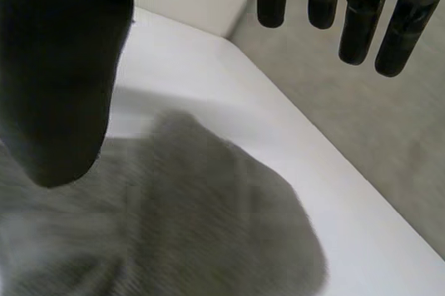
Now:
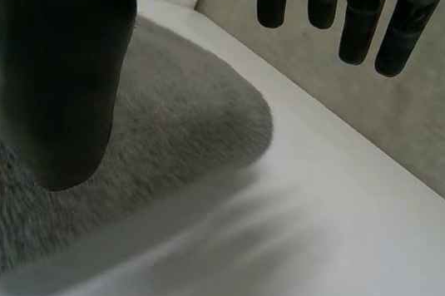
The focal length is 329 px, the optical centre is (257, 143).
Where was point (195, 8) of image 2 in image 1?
[228, 37]
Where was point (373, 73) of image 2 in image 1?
[392, 129]
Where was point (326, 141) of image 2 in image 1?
[335, 195]
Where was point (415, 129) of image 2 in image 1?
[427, 191]
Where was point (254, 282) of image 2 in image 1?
out of view
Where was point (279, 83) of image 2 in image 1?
[298, 125]
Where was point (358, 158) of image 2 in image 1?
[365, 216]
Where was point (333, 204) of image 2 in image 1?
[332, 269]
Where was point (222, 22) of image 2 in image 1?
[251, 54]
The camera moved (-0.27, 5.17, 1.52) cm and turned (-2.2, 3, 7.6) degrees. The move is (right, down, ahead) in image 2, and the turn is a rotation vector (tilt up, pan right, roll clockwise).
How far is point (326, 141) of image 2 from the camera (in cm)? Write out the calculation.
Match in image 1: (335, 195)
Lens distortion: small
Without the rotation = (335, 195) rotated by (2.2, -3, -7.6) degrees = (322, 172)
Parallax in y = 172 - 141 = 31 px
Pixels from centre = 172 - 143 = 29 px
Depth = (focal length * move down - pixels from centre * move ahead) / parallax = (329 * 5.17 - 29 * 1.52) / 31 = (1700.93 - 44.08) / 31 = 1656.85 / 31 = 53.4 cm
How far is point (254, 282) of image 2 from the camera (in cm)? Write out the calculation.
Match in image 1: out of view, so can't triangulate
Estimated depth ≈ 24.1 cm
